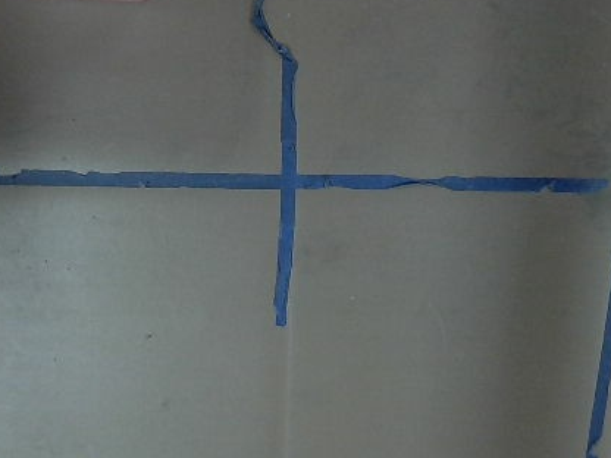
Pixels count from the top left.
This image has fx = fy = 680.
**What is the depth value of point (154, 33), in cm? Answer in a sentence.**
Point (154, 33) is at a depth of 43 centimeters.

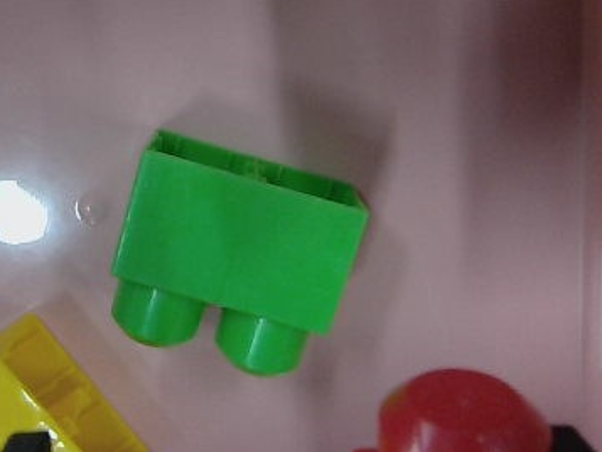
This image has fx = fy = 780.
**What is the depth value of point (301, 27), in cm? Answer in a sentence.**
Point (301, 27) is at a depth of 23 centimeters.

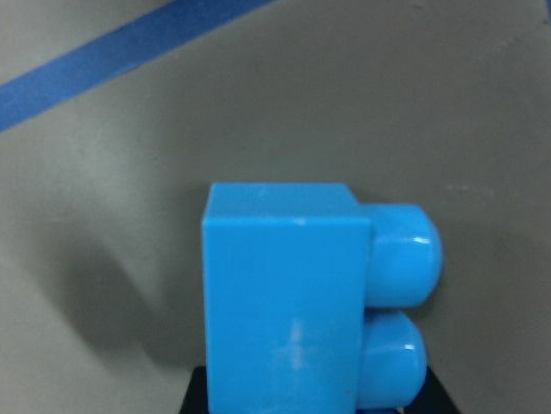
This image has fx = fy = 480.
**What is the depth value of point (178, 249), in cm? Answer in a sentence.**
Point (178, 249) is at a depth of 14 centimeters.

